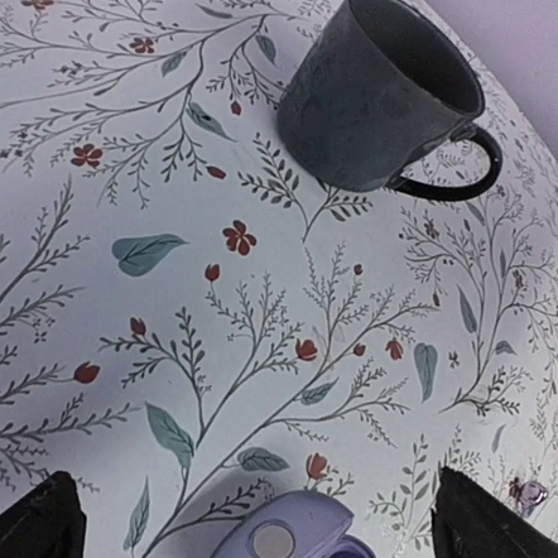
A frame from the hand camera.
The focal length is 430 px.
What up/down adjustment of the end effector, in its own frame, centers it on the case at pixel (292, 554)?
Down: 5 centimetres
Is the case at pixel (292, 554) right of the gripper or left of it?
Right
